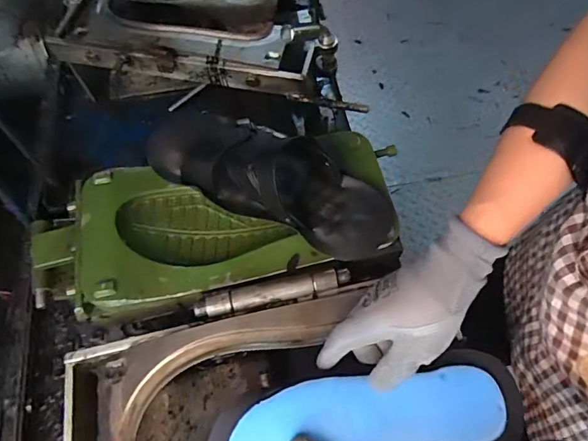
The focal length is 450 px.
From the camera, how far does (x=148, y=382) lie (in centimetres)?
45.0

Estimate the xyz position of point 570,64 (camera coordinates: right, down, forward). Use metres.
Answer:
(0.221, -0.125, 0.342)

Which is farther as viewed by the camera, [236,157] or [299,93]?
[299,93]

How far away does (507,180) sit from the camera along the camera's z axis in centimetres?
34.6

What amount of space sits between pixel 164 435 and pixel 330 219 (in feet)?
1.094

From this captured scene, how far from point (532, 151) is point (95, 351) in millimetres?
446

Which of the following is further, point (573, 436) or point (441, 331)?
point (573, 436)

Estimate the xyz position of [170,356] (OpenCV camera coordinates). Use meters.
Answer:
(-0.117, 0.131, 0.458)

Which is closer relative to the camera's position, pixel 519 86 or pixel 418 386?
pixel 418 386

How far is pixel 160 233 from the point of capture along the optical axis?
548mm

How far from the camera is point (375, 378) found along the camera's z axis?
0.391 metres

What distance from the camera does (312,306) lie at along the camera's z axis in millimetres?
474

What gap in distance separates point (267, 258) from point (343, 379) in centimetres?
16.1

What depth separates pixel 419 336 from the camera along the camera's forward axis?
1.176 ft

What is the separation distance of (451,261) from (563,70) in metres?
0.180

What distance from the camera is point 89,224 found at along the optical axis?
516 mm

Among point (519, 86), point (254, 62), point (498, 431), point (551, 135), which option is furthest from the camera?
point (519, 86)

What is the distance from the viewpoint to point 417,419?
0.392 m

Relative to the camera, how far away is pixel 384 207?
1.667 feet

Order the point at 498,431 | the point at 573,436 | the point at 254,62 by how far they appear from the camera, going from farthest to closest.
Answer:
the point at 254,62 → the point at 573,436 → the point at 498,431

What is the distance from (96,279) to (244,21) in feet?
1.710

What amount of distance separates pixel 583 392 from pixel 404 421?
6.00 inches

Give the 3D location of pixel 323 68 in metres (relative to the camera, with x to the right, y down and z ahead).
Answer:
(0.050, -0.252, 0.742)
